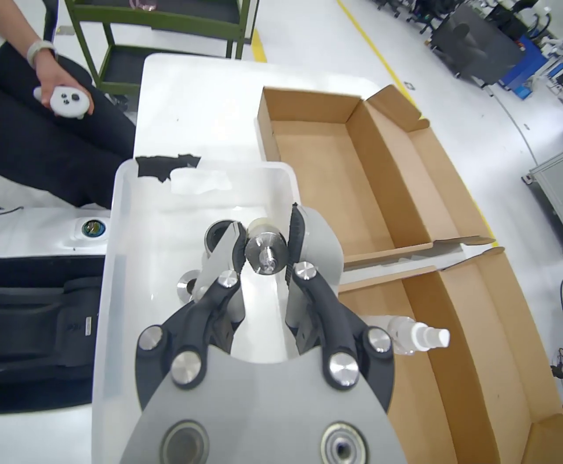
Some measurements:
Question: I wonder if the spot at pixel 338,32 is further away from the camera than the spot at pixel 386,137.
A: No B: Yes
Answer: B: Yes

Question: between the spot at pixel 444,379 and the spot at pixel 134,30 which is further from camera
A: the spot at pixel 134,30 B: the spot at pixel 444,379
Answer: A: the spot at pixel 134,30

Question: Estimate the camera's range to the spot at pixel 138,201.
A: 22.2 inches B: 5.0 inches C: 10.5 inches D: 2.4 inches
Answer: C: 10.5 inches

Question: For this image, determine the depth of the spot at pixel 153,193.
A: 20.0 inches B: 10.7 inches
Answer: B: 10.7 inches

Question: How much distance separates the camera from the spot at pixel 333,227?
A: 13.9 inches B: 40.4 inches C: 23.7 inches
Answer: A: 13.9 inches

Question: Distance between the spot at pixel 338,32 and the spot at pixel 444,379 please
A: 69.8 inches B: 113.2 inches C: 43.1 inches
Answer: B: 113.2 inches

